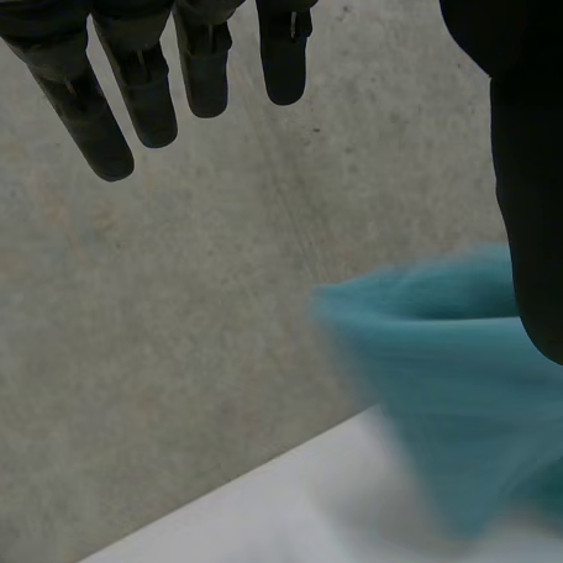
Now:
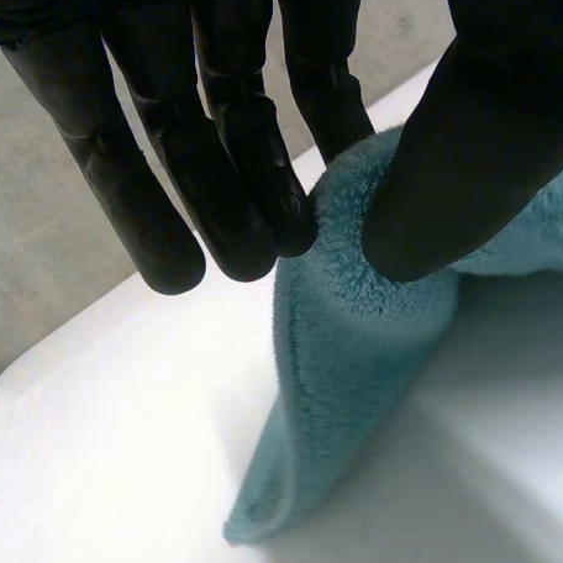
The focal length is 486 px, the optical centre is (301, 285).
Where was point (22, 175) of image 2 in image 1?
[99, 408]
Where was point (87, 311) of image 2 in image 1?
[120, 546]
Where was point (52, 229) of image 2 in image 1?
[111, 458]
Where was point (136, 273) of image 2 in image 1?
[177, 512]
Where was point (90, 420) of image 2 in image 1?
out of view
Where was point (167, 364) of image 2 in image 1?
out of view
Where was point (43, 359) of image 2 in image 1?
out of view
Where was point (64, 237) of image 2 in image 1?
[120, 468]
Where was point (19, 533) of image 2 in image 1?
out of view
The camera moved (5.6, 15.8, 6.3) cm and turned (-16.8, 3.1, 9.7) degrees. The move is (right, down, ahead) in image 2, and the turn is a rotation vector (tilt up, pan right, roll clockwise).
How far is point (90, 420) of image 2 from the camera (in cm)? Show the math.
Match in image 1: out of view, so can't triangulate
Depth by eye ≈ 41.4 cm
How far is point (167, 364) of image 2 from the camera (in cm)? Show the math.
Match in image 1: out of view, so can't triangulate
Depth by eye ≈ 42.4 cm
